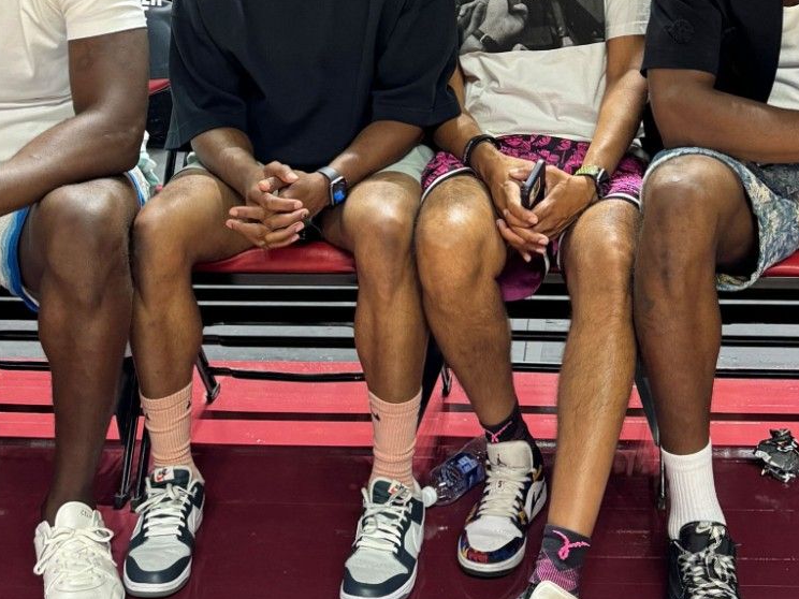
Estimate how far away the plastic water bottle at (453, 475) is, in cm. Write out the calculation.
Edges: (427, 503), (486, 458)
Real size ≈ 14.7 cm
Size in pixels = √((486 − 427)² + (503 − 458)²) = 74 px
Focal length ≈ 1480 px
Depth = focal length × real size / size in pixels = 1480 × 14.7 / 74 = 294.0 cm
